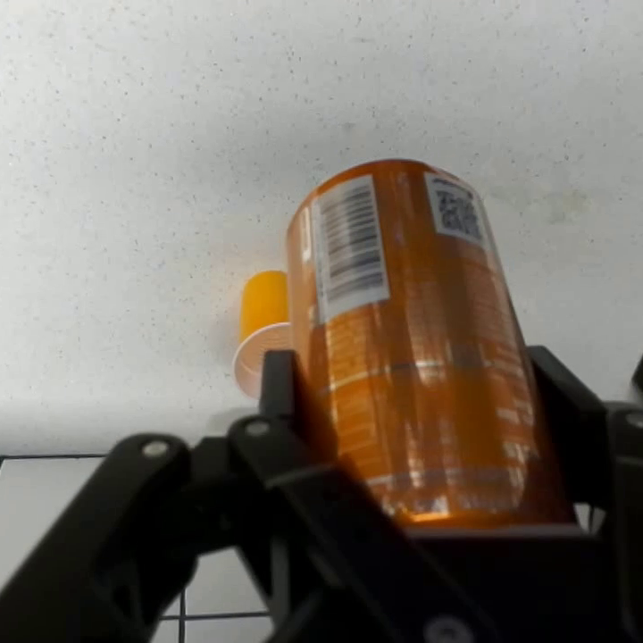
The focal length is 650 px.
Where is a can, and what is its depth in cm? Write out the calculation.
Position in the image: (401, 286)
Opposite edges: (302, 388), (518, 328)
Apparent size = √((518 − 302)² + (388 − 328)²) = 224 px
Real size ≈ 5.0 cm
Depth = focal length × real size / apparent size = 650 × 5.0 / 224 = 14.5 cm
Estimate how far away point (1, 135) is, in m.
0.541
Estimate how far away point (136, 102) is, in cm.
54.0
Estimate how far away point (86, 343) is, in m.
0.662
